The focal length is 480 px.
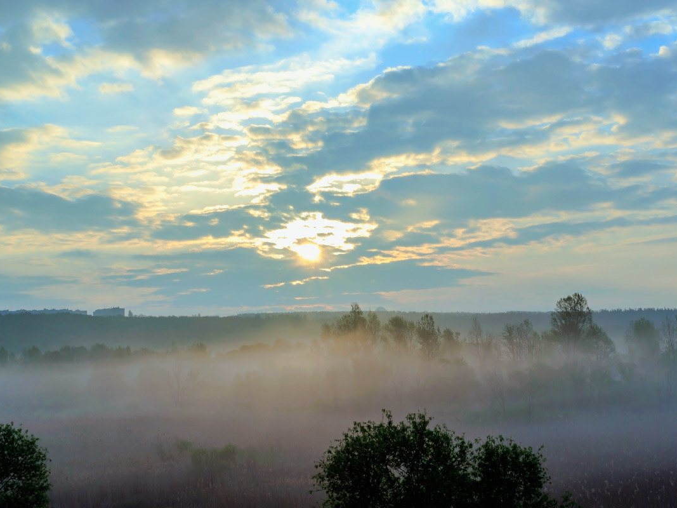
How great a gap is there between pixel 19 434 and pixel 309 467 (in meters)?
43.1

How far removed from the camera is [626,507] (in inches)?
1847

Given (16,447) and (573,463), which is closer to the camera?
(16,447)

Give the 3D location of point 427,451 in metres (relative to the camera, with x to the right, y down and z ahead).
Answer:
(4.26, 9.40, 22.67)

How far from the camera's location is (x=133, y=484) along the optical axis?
2269 inches

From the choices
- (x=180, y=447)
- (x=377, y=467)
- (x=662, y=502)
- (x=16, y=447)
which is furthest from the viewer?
(x=180, y=447)

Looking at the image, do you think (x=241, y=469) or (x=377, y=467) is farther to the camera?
(x=241, y=469)

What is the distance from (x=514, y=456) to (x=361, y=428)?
7.15m

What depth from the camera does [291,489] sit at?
5452 centimetres

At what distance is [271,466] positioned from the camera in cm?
6684

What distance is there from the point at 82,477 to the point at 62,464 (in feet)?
37.4

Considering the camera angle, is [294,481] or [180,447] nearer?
[294,481]

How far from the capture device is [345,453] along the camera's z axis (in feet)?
74.6

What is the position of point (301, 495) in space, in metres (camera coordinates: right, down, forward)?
(-3.94, 26.30, 52.29)

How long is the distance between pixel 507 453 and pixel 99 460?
231ft

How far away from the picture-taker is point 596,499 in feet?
161

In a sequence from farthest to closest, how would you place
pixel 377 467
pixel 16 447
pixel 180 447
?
pixel 180 447 > pixel 16 447 > pixel 377 467

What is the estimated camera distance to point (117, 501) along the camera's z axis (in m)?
51.7

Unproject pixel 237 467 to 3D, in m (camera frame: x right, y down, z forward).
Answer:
(-13.57, 29.05, 65.56)

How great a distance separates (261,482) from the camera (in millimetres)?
58313

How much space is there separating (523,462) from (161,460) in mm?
64208

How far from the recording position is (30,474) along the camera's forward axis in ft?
99.1

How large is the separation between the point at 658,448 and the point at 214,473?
6750 centimetres
